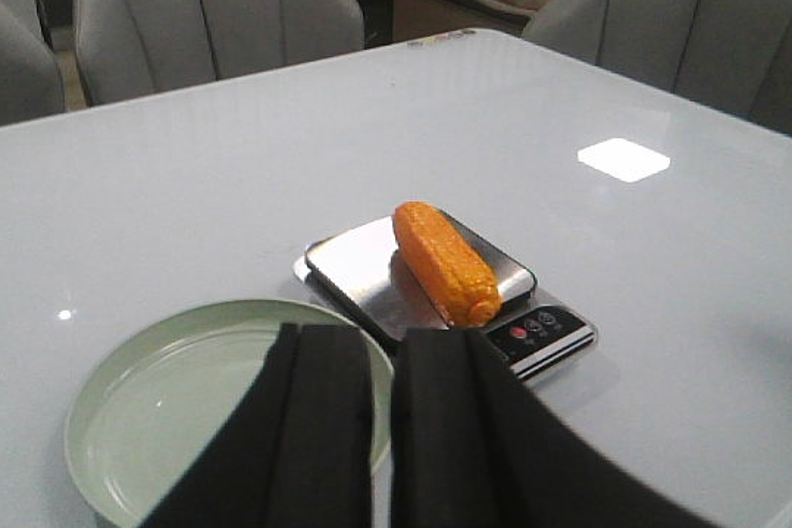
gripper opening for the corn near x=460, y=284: 4.4 centimetres
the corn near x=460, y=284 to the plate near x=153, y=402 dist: 21.0 centimetres
